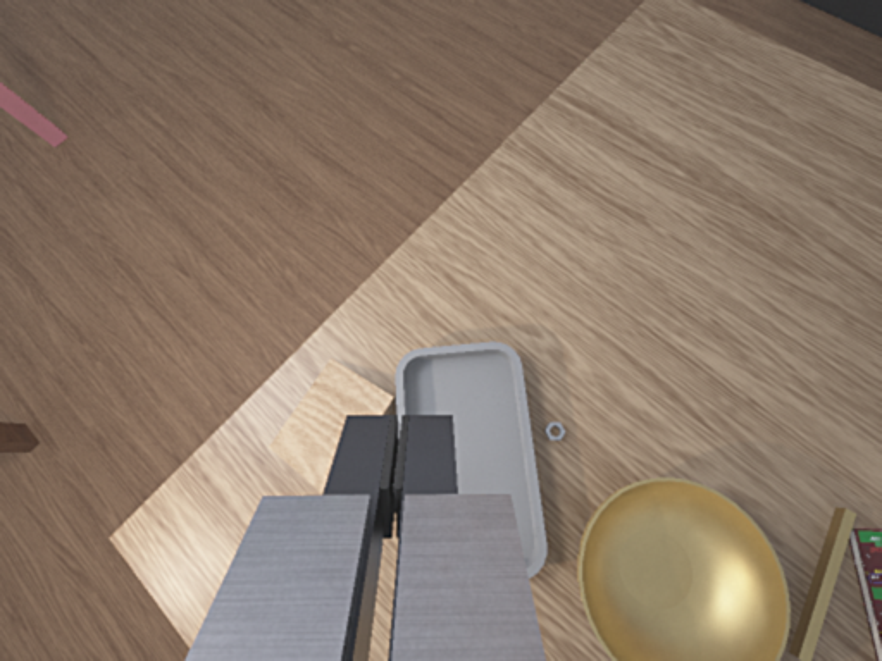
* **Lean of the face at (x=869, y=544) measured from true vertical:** 89°
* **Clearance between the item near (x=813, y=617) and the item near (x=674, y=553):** 0.058 m
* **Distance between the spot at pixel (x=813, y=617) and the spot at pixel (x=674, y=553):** 0.131 m
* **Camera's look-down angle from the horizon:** 73°
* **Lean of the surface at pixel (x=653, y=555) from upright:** 90°
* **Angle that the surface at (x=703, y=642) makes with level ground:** 42°
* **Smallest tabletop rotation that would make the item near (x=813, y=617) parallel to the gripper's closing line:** 59°
